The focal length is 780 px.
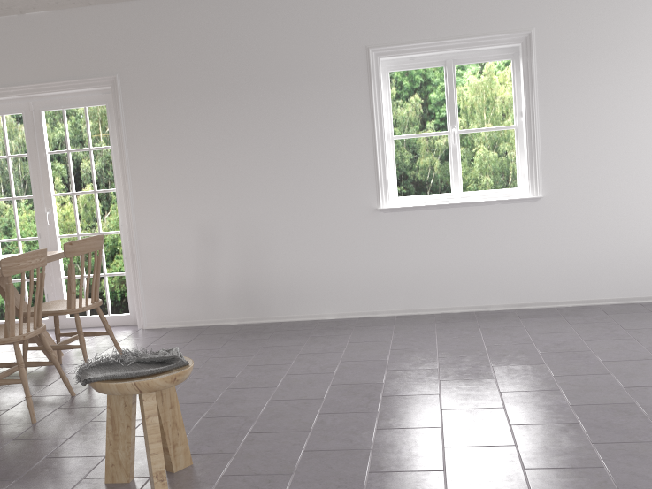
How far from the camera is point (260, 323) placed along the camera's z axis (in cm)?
635

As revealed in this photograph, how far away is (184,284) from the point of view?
6410 millimetres

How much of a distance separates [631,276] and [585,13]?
6.47 feet

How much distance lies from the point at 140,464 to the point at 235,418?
0.65 metres

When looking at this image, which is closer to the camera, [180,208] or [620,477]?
[620,477]

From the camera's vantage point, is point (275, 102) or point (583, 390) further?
point (275, 102)

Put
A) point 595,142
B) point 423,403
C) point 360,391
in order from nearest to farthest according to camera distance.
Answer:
point 423,403, point 360,391, point 595,142

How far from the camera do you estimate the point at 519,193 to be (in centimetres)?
618

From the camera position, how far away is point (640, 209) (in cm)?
590

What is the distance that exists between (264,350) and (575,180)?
2.65 m

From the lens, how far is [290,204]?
6.23 metres

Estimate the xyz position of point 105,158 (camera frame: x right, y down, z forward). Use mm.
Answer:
(-1860, -724, 6596)

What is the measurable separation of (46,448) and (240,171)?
120 inches

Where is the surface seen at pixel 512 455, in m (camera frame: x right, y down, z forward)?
(0.76, 0.86, 3.20)

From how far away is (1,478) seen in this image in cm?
336

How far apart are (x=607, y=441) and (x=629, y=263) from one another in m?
2.99

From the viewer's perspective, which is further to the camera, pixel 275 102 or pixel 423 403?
pixel 275 102

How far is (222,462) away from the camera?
3358mm

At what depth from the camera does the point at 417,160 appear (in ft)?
20.6

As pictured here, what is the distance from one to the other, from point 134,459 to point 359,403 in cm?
126

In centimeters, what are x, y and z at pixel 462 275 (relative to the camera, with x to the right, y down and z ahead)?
(106, 24, 612)

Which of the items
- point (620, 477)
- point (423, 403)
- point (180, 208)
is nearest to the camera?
point (620, 477)

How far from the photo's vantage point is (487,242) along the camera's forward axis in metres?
6.07
